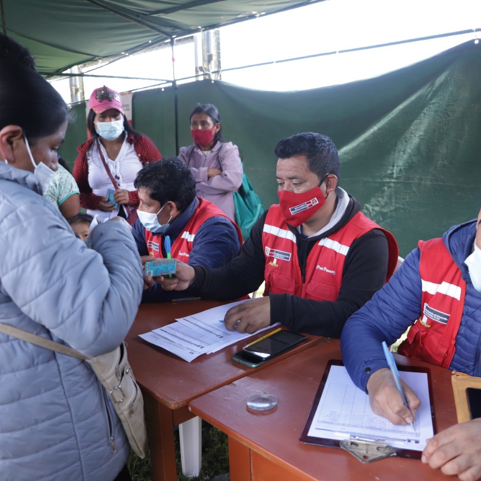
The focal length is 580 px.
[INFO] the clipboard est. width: 241mm.
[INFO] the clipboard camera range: 1065mm.
